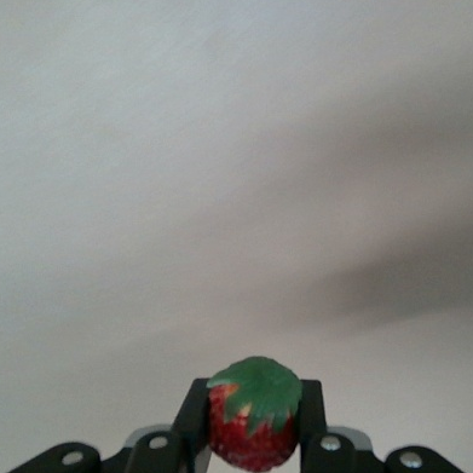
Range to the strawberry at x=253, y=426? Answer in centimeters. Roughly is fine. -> 13 centimeters
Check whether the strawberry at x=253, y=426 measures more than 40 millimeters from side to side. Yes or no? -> no
